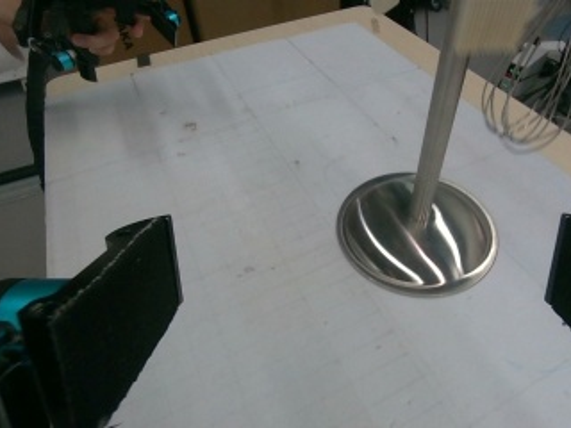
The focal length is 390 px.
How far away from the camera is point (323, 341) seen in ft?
0.965

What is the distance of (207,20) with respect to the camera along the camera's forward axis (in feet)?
5.907

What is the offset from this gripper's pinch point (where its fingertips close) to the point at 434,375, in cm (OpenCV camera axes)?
(8.7, 10.9, 15.6)

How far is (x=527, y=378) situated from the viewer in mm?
257

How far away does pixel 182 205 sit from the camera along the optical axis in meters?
0.406

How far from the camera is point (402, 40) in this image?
24.39 inches

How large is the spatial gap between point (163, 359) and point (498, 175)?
0.362 m

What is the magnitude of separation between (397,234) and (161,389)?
22.5 centimetres

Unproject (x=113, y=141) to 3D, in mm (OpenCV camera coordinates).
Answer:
(-208, -88, 491)

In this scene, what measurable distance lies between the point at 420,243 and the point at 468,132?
0.626 feet

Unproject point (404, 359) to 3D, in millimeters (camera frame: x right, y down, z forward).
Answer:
(87, 107, 277)

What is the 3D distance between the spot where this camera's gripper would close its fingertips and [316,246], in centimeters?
24.4

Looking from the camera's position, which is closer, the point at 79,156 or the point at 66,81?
the point at 79,156

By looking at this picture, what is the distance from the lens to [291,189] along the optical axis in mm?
406

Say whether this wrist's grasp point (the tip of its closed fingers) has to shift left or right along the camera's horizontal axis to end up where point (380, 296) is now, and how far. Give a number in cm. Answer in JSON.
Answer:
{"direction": "right", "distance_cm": 5.9}

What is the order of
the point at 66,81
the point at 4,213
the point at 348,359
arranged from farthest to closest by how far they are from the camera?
the point at 4,213
the point at 66,81
the point at 348,359

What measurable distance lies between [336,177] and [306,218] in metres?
0.066

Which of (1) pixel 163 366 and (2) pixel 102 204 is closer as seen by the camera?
(1) pixel 163 366

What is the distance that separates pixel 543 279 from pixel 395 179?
0.537ft

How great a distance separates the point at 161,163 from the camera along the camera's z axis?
0.455 metres

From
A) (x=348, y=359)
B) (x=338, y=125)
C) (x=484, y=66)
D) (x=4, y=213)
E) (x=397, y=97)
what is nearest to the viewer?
(x=348, y=359)

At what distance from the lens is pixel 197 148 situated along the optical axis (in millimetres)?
467

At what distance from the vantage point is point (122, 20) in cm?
43.4

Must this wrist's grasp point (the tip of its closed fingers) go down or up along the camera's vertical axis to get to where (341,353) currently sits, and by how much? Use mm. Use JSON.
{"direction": "down", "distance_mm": 98}

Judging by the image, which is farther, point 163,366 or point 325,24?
point 325,24

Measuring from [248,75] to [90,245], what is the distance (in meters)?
0.326

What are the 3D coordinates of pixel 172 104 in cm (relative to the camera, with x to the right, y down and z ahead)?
(-15.1, -14.8, 53.7)
